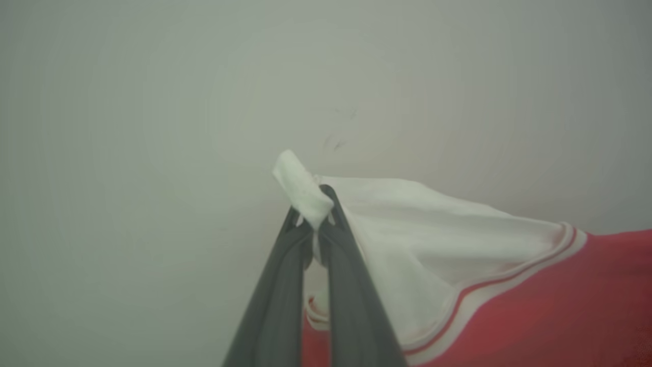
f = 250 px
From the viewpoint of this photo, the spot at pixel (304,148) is 25.7 cm away.
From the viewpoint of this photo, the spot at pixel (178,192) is 26.5 cm away.
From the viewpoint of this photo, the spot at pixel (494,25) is 25.0 cm away.
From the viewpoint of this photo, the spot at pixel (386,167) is 26.9 cm away.
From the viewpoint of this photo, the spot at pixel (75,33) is 21.2 cm away.
